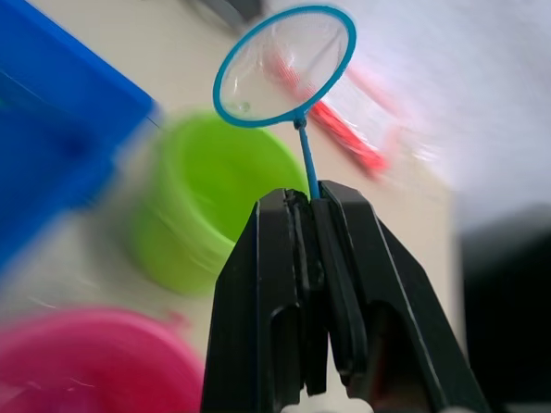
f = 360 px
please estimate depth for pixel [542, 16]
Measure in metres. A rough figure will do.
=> about 0.52 metres
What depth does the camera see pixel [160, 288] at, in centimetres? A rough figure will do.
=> about 25 centimetres
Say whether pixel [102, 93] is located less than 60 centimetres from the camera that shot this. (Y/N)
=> Y
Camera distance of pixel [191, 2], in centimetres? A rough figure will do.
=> about 50 centimetres
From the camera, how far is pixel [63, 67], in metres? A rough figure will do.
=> about 0.25 metres
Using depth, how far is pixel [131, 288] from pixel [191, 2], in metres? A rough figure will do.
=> about 0.43 metres
